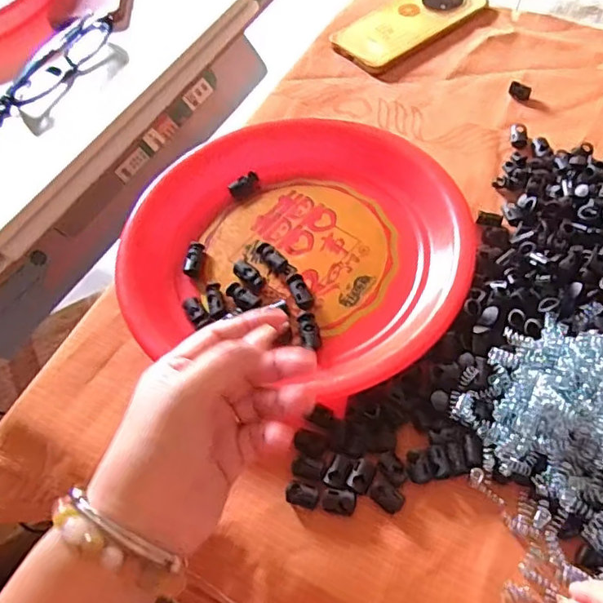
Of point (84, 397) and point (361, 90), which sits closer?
point (84, 397)

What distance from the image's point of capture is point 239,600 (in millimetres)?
328

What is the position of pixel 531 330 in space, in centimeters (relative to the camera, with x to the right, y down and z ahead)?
(14.4, 1.8, 33.9)

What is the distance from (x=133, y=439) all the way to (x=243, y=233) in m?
0.231

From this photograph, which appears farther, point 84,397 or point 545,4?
point 545,4

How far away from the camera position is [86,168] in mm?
517

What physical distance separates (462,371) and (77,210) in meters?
0.454

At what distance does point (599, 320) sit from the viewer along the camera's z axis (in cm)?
33.3

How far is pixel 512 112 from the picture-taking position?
0.499 metres

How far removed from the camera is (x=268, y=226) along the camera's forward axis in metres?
0.455

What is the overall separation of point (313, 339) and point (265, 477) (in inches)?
3.90

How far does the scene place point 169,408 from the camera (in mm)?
253

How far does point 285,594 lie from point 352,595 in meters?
0.039

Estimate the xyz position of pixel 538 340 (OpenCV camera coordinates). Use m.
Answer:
(0.145, 0.024, 0.330)

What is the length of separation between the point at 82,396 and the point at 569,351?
12.61 inches

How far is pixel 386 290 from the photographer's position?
409 millimetres

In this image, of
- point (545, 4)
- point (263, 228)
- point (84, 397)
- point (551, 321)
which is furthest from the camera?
point (545, 4)

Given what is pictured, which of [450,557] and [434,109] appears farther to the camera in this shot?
[434,109]

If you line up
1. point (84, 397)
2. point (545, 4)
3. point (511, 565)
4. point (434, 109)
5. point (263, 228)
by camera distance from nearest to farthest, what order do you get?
point (511, 565)
point (84, 397)
point (263, 228)
point (434, 109)
point (545, 4)

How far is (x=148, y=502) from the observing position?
246mm

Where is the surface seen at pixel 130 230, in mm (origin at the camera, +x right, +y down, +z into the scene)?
(-133, -55, 448)

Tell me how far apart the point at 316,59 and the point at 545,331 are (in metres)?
0.381

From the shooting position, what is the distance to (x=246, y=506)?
0.336 m
